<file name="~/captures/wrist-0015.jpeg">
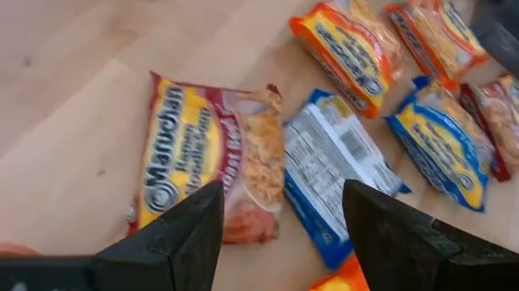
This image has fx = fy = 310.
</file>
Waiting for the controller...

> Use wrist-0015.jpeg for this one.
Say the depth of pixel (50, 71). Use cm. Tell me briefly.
Pixel (50, 71) sits 22.6 cm from the camera.
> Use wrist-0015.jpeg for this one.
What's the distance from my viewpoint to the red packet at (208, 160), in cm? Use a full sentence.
The image puts the red packet at (208, 160) at a depth of 21.4 cm.
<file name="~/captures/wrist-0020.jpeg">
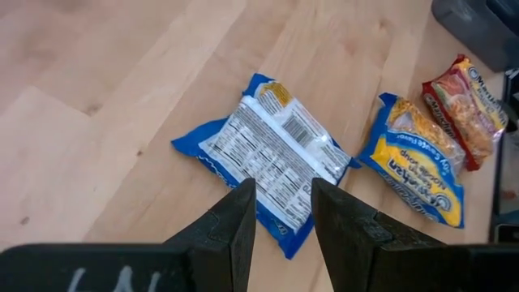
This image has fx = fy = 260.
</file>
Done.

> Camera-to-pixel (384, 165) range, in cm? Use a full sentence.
From where the picture was taken, pixel (384, 165) is about 26.4 cm away.
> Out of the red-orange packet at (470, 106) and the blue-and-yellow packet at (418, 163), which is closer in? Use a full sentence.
Between the red-orange packet at (470, 106) and the blue-and-yellow packet at (418, 163), the one closer to the camera is the blue-and-yellow packet.
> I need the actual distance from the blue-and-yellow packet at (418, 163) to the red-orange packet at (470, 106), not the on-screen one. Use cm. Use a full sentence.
The distance from the blue-and-yellow packet at (418, 163) to the red-orange packet at (470, 106) is 13.4 cm.
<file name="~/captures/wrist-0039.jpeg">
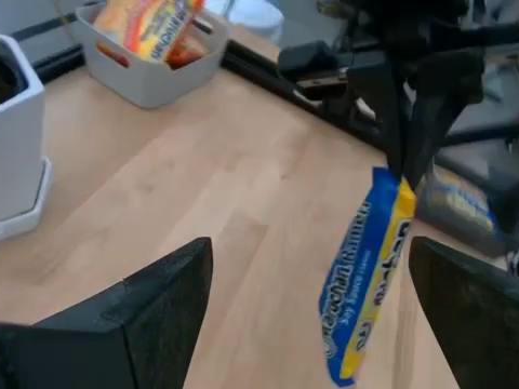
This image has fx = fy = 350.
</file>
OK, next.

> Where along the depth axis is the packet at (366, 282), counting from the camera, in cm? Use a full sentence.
From the lens, the packet at (366, 282) is about 20.0 cm away.
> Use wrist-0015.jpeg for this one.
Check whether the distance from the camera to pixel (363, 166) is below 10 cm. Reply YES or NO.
NO
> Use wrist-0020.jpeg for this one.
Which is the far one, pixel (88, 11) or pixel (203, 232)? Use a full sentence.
Between pixel (203, 232) and pixel (88, 11), the one that lies farther from the camera is pixel (88, 11).
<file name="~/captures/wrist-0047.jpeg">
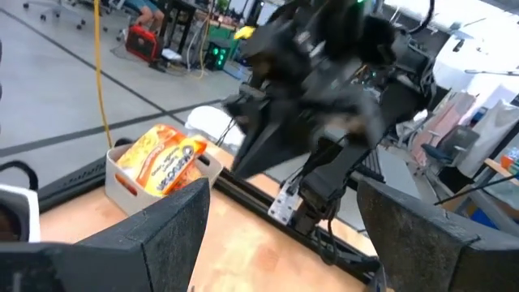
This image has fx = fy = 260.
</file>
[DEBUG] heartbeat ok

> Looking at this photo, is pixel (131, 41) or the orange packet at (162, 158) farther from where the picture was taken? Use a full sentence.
Between pixel (131, 41) and the orange packet at (162, 158), the object deeper in the scene is pixel (131, 41).
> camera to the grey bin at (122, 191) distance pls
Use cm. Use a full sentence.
The camera sees the grey bin at (122, 191) at a depth of 42.9 cm.
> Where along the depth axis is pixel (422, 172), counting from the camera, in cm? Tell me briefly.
The camera is separated from pixel (422, 172) by 464.3 cm.
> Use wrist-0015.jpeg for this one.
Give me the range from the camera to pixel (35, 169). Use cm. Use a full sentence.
Seen from the camera, pixel (35, 169) lies at a depth of 20.4 cm.
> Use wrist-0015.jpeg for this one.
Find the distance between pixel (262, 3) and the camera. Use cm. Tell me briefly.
The camera sees pixel (262, 3) at a depth of 33.2 cm.
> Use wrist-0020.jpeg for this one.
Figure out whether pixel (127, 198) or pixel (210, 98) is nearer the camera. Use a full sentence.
In the depth comparison of pixel (210, 98) and pixel (127, 198), the closer one is pixel (127, 198).
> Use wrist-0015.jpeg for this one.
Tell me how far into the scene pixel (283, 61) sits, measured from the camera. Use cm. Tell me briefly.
The camera depth at pixel (283, 61) is 31.7 cm.
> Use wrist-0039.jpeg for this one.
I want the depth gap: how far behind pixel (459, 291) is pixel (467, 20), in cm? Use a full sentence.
Subtracting the depth of pixel (459, 291) from that of pixel (467, 20) gives 10.4 cm.
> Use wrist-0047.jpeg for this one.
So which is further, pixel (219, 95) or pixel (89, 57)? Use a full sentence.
Between pixel (219, 95) and pixel (89, 57), the object deeper in the scene is pixel (219, 95).
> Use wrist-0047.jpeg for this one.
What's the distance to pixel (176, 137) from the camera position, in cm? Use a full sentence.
The estimated depth of pixel (176, 137) from the camera is 47.5 cm.
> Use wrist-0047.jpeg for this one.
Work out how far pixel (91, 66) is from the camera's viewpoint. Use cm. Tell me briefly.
In camera coordinates, pixel (91, 66) has a depth of 285.9 cm.
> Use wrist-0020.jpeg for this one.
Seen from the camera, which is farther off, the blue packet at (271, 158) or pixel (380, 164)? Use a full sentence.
Ranking the blue packet at (271, 158) and pixel (380, 164) by depth, the farther comes out as pixel (380, 164).
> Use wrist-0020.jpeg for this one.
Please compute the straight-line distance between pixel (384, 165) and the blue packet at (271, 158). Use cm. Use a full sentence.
In the real scene, pixel (384, 165) and the blue packet at (271, 158) are separated by 12.4 cm, point to point.
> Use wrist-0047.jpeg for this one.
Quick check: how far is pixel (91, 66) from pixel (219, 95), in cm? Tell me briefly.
The distance separating pixel (91, 66) and pixel (219, 95) is roughly 162.9 cm.
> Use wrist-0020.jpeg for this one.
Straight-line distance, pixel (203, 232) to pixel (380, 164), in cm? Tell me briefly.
The 3D distance between pixel (203, 232) and pixel (380, 164) comes to 24.1 cm.
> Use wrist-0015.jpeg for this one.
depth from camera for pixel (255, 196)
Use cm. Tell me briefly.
Measured from the camera, pixel (255, 196) is 21.5 cm away.
